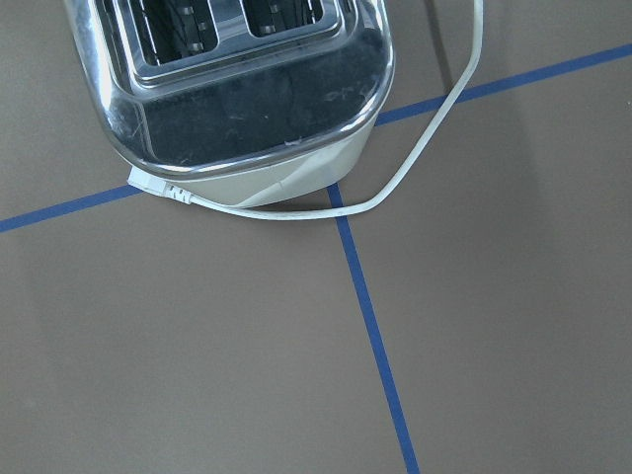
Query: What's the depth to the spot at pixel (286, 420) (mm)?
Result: 399
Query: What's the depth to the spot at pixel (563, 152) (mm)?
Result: 403
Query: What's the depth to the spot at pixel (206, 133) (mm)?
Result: 220
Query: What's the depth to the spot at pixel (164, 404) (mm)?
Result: 400
